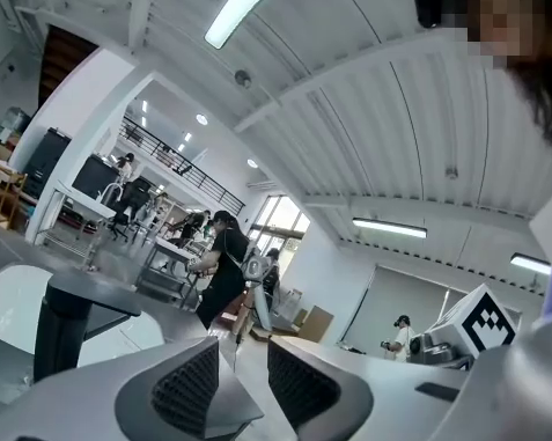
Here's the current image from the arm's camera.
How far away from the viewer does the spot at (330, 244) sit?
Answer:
4.88 metres
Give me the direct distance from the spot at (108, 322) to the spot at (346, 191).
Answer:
3.21 metres
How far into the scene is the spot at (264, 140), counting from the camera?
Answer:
2.77 metres
